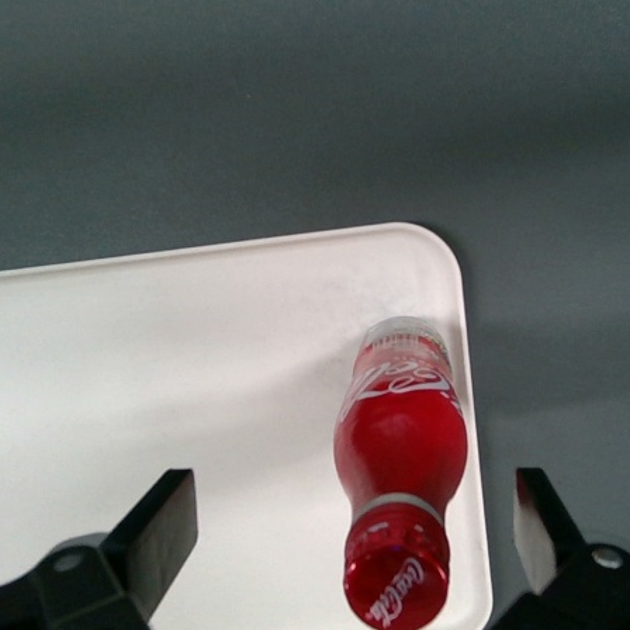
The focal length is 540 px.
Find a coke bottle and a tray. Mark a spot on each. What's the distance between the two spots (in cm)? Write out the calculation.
Coke bottle: pixel (400, 505), depth ~ 14.8 cm
Tray: pixel (138, 378), depth ~ 31.7 cm
Difference across the image ~ 14.8 cm
Depth difference = 31.7 - 14.8 = 16.9 cm
Distance = sqrt(difference across the image**2 + depth difference**2) = sqrt(14.8**2 + 16.9**2) = 22.5 cm
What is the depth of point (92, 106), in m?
0.291
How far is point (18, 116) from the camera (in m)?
0.292
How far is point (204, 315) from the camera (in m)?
0.309
